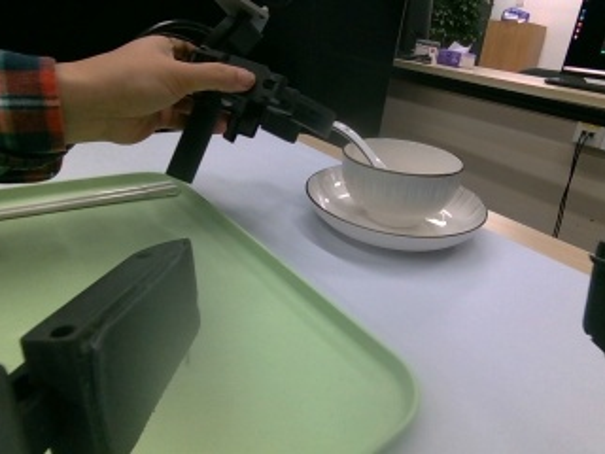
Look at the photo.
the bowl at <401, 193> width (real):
10.2 centimetres.
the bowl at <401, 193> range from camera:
35.0 centimetres.
